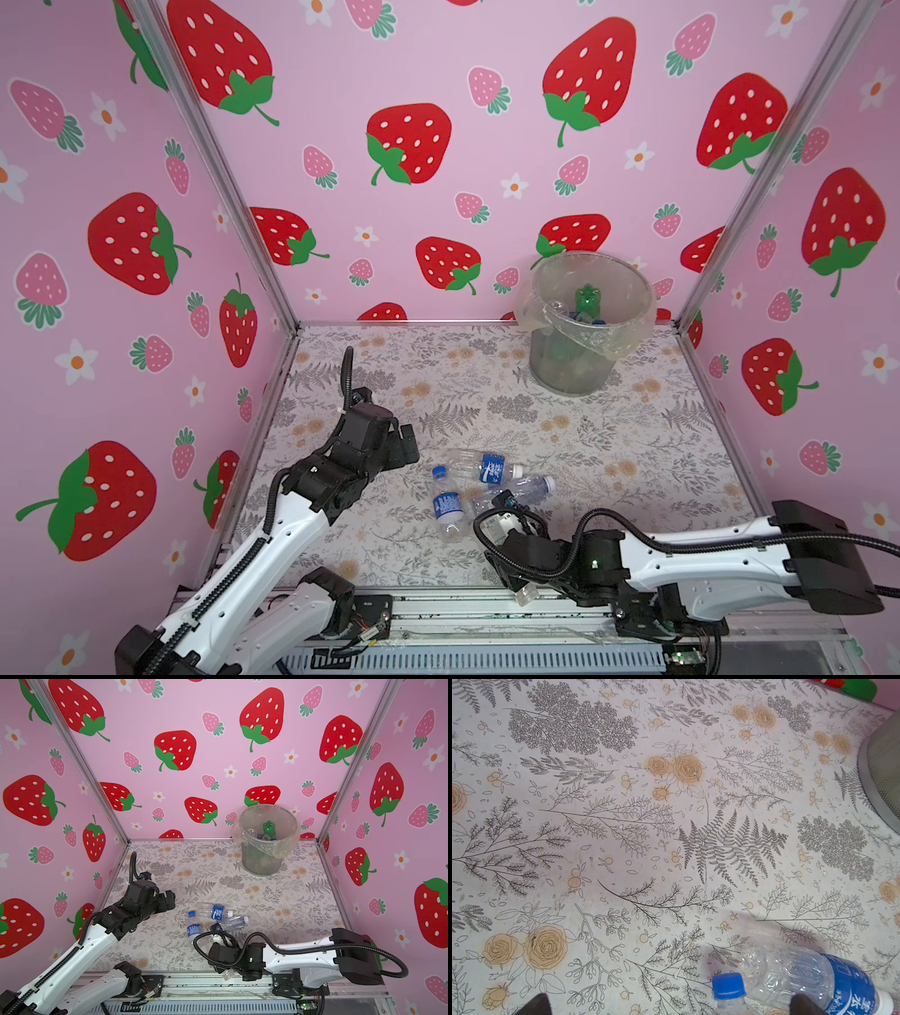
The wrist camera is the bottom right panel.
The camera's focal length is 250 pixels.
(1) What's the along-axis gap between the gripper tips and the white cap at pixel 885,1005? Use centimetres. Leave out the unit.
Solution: 10.3
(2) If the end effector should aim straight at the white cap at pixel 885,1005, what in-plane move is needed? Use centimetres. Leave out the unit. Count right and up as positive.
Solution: [22.0, -14.8]
